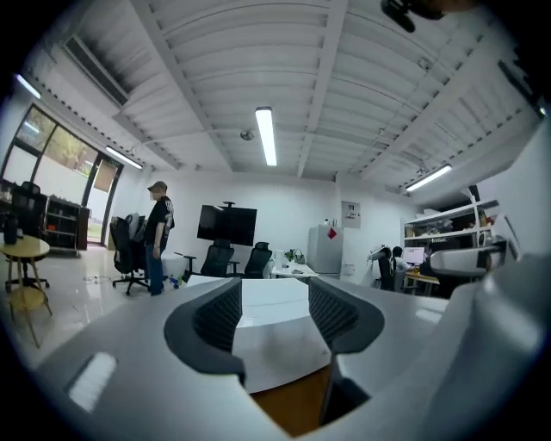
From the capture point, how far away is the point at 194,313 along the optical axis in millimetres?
50

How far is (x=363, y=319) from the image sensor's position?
45mm
